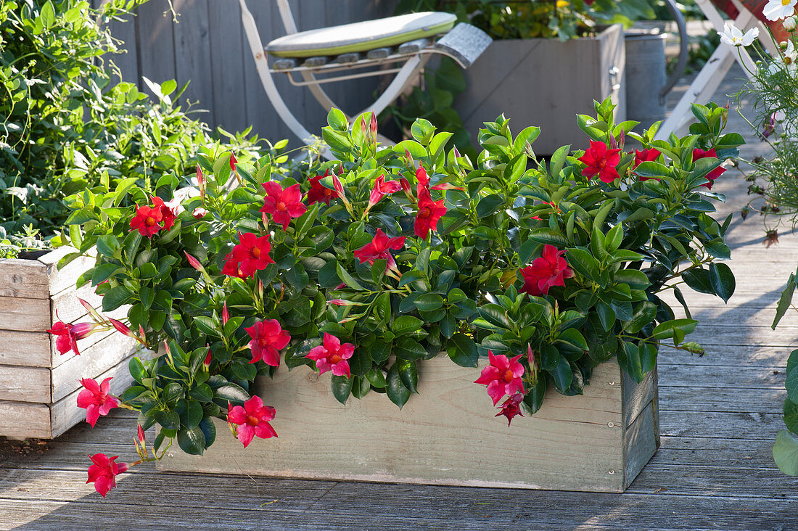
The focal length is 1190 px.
Between the wooden planter box near 445,434 and the red flower near 252,420, how far is it?
A) 0.29 m B) 0.58 m
A)
how far away is the red mandevilla flower near 545,272 from the spot at pixel 731,368
A) 0.70 m B) 1.16 m
A)
what is distance of the spot at pixel 731,368 to the camera
A) 1.40 m B) 2.16 m
B)
Please tell me the depth of the red flower near 252,420 as seen from the camera.
A) 3.50 m B) 15.03 m C) 7.25 m D) 1.69 m
D)
